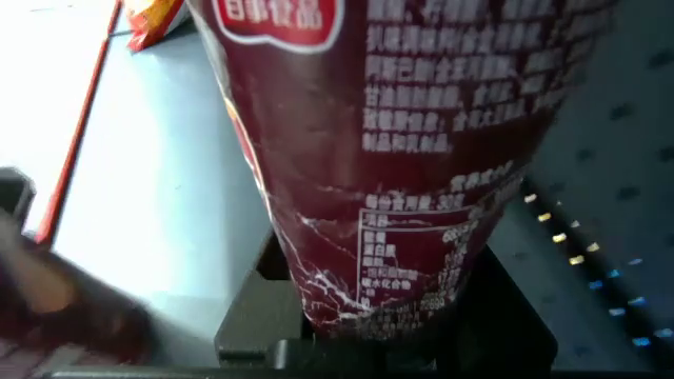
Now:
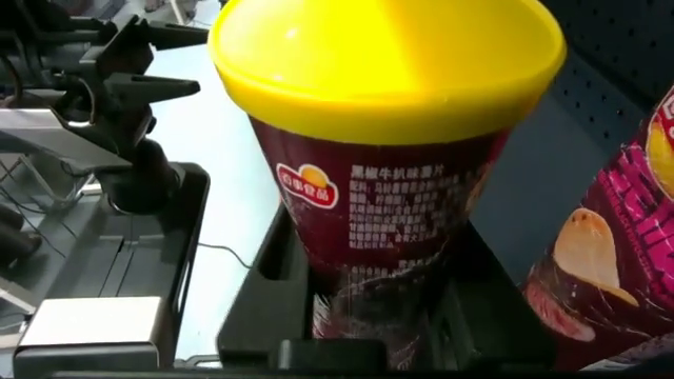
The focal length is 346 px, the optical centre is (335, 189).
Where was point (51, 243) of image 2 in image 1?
out of view
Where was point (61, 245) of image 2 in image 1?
out of view
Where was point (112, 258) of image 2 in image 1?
out of view
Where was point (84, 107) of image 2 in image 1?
out of view
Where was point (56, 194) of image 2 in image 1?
out of view
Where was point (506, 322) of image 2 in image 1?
on the gripper
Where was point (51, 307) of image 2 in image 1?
out of view
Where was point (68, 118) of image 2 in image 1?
out of view
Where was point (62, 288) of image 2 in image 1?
out of view
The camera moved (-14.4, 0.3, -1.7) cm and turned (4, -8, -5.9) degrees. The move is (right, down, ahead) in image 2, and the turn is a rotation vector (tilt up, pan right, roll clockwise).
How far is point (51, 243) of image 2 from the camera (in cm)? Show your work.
Same point in image 1: out of view, so can't triangulate
Depth ≈ 132.4 cm
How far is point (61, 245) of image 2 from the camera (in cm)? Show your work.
Same point in image 1: out of view, so can't triangulate
Depth ≈ 133.1 cm
